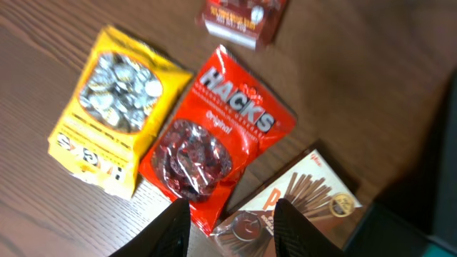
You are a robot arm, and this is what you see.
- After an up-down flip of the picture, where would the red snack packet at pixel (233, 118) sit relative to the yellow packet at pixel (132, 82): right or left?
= right
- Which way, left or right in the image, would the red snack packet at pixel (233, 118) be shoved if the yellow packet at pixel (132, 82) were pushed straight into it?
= right
